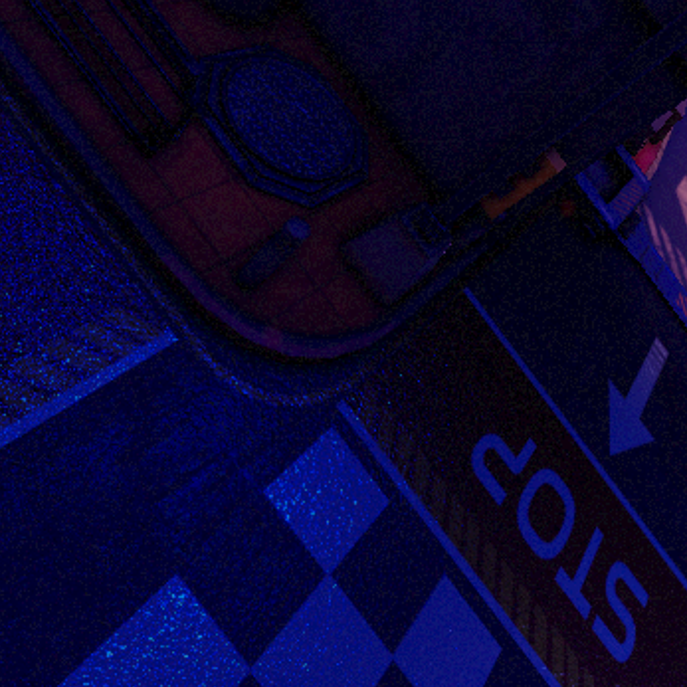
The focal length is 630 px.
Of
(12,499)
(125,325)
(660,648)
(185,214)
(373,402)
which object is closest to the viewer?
(12,499)

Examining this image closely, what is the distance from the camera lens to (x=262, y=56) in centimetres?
722

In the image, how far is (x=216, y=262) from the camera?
6.08 metres

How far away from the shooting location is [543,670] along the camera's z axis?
662cm

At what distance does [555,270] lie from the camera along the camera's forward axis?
9.31 meters

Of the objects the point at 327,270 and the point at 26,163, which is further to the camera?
the point at 327,270

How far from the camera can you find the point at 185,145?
6350 millimetres

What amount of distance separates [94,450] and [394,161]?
4.82 meters

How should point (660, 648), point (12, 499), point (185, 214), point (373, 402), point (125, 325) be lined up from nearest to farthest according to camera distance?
point (12, 499)
point (125, 325)
point (185, 214)
point (373, 402)
point (660, 648)

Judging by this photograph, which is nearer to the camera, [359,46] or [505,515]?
[505,515]

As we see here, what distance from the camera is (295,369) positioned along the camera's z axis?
6.35 meters

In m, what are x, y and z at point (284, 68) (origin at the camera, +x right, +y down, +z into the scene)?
(-0.68, -3.27, 7.31)

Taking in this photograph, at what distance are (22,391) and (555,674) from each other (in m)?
5.63

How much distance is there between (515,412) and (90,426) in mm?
4709

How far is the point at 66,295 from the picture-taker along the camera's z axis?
550cm

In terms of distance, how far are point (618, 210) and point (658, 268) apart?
1618mm

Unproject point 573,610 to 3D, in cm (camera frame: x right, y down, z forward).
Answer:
(257, 290, 709)

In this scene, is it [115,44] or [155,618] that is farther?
[115,44]

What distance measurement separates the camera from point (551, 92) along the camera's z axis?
21.1 feet

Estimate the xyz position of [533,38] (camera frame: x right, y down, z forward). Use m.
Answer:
(2.04, -3.30, 6.26)

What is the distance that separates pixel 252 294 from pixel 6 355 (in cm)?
197

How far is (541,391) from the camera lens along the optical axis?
8126 millimetres

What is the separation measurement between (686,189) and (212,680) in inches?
530
